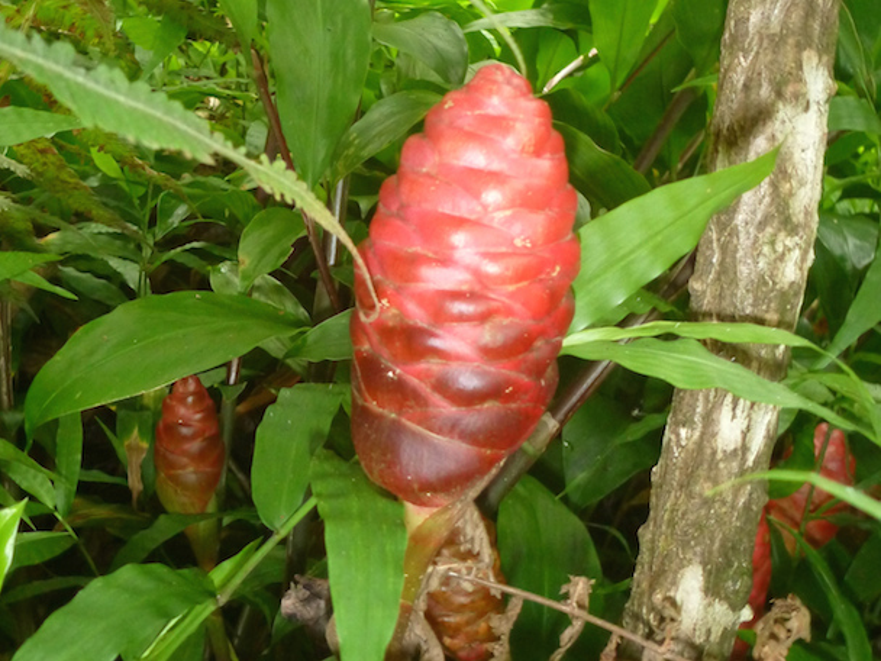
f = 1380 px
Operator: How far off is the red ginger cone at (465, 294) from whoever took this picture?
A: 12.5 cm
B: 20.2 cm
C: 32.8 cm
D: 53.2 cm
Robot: C
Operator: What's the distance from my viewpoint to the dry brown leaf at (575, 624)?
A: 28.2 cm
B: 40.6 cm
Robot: B
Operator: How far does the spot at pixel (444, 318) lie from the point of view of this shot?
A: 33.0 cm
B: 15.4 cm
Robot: A
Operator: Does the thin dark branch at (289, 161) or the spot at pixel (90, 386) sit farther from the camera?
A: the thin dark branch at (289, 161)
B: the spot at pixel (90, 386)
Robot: A
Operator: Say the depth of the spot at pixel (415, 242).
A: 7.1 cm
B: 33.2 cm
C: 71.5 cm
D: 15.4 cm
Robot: B
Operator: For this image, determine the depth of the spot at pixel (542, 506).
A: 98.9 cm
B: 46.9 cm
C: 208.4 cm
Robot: B
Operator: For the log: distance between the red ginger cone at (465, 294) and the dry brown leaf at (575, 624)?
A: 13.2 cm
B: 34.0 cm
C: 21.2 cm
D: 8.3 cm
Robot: A
